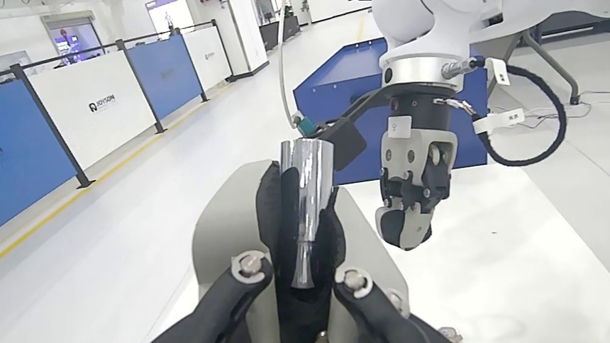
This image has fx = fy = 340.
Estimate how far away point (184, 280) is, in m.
1.624
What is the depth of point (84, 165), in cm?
353.9
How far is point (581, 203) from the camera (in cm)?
142.1
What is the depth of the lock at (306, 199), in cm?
11.6
